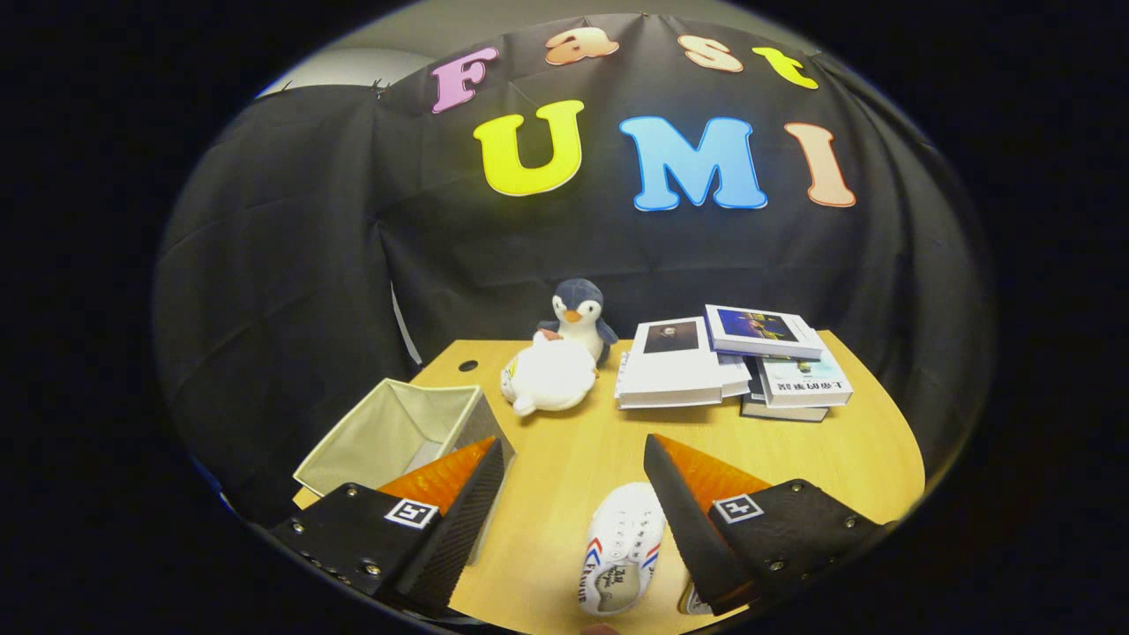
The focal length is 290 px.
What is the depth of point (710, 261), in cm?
67.4
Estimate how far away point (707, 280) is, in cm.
70.2
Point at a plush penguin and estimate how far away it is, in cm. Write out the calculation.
Location: (578, 324)
Opposite edges: (552, 298), (617, 337)
Apparent size = √((617 - 552)² + (337 - 298)²) = 76 px
True size ≈ 16.0 cm
Depth = focal length · true size / apparent size = 290 · 16.0 / 76 = 61.1 cm
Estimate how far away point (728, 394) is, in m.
0.42
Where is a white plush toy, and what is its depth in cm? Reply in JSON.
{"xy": [550, 373], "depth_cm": 49.4}
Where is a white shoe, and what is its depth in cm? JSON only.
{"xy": [629, 521], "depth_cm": 24.8}
